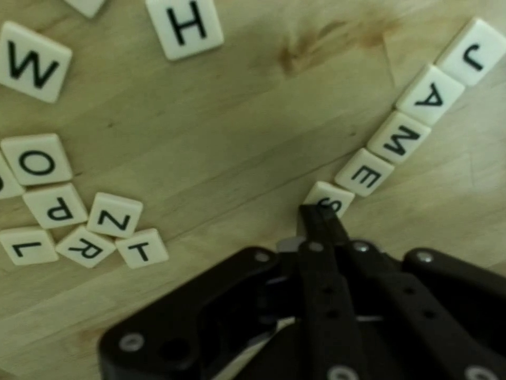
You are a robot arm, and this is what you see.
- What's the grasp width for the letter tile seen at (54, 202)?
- About 20 mm.
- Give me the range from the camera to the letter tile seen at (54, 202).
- 147 mm from the camera.
